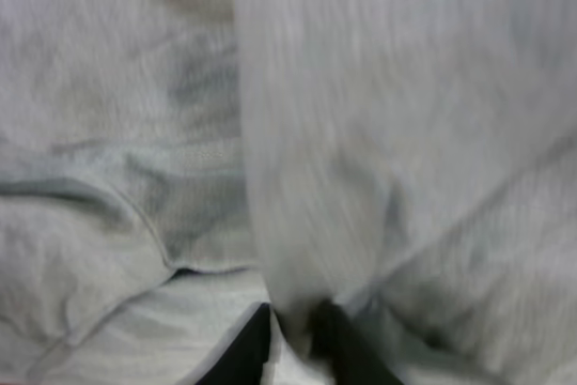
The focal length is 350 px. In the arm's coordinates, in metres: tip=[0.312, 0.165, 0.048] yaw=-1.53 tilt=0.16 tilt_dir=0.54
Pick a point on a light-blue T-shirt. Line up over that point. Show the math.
Light-blue T-shirt: at (390, 160)
Going straight down, the gripper lands at: (310, 239)
Gap right in the image ≈ 0.031 m
Gap up in the image ≈ 0.032 m
Image right, in the arm's axes = (cos(yaw), sin(yaw)) = (cos(-1.53), sin(-1.53)) = (0.041, -0.999)
Image up, in the arm's axes = (-sin(yaw), cos(yaw)) = (0.999, 0.041)
Move = gap right × image right + gap up × image up = 0.031 × (0.041, -0.999) + 0.032 × (0.999, 0.041) = (0.033, -0.030) m
New position = tip + move = (0.312, 0.165) + (0.033, -0.030) = (0.345, 0.135) m
Length of the move = √(0.033² + (-0.030)²) = 0.045 m
Lined up to begin with (within 0.02 m)? 0.045 ≥ 0.02, so no
